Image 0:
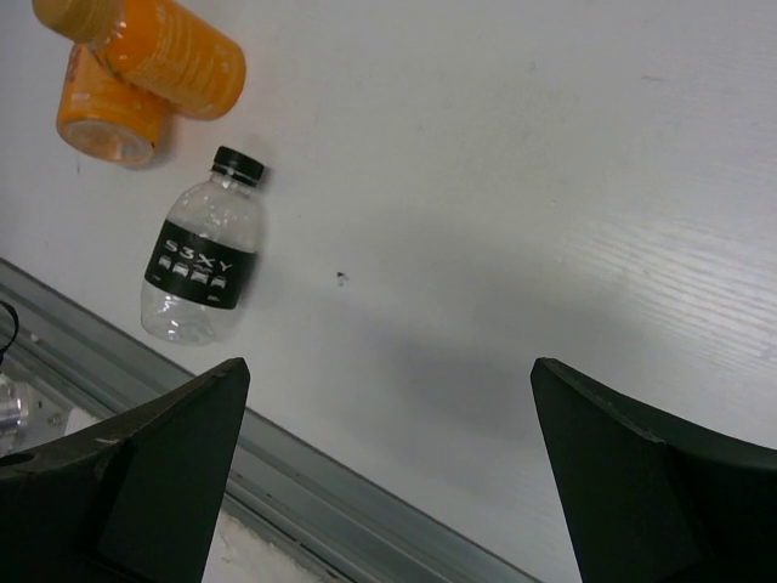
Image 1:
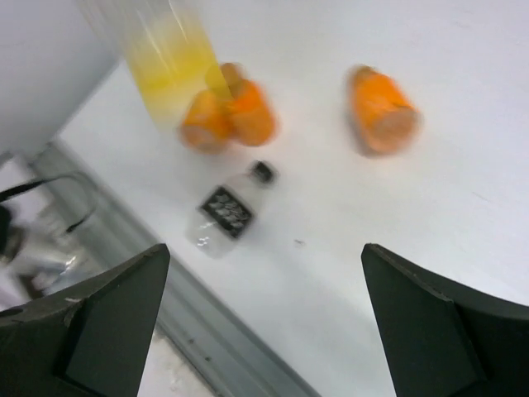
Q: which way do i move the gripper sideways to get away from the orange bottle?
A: Left
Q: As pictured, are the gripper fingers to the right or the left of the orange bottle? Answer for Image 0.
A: Right
